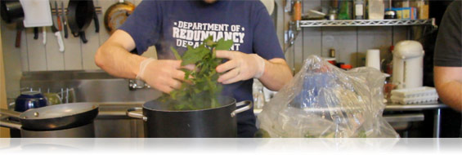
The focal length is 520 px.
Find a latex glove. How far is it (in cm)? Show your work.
Location: (162, 73)
Edge pixels: (139, 71), (184, 76)
Span in pixels = √((184 - 139)² + (76 - 71)²) = 45 px
True span ≈ 14.9 cm
Depth = focal length · true span / span in pixels = 520 · 14.9 / 45 = 172.2 cm
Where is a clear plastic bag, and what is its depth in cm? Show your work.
Location: (328, 104)
Edge pixels: (259, 114), (382, 99)
Span in pixels = √((382 - 259)² + (114 - 99)²) = 124 px
True span ≈ 42.6 cm
Depth = focal length · true span / span in pixels = 520 · 42.6 / 124 = 178.6 cm
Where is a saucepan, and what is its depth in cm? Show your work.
Location: (190, 119)
Edge pixels: (128, 116), (251, 108)
Span in pixels = √((251 - 128)² + (116 - 108)²) = 123 px
True span ≈ 34.8 cm
Depth = focal length · true span / span in pixels = 520 · 34.8 / 123 = 147.1 cm
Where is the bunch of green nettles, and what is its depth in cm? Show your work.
Location: (199, 77)
Edge pixels: (185, 109), (213, 37)
Span in pixels = √((213 - 185)² + (109 - 37)²) = 77 px
True span ≈ 23.2 cm
Depth = focal length · true span / span in pixels = 520 · 23.2 / 77 = 156.7 cm
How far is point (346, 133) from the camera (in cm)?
170.2
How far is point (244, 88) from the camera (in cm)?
221.9
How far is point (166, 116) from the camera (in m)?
1.45
